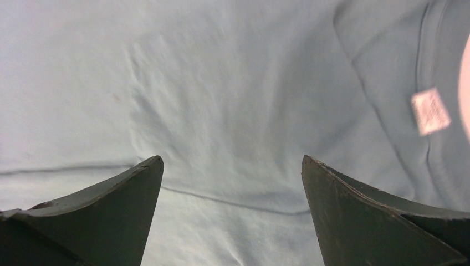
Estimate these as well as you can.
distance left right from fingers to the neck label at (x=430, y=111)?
0.139 m right

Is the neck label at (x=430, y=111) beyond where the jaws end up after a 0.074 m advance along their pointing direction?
No

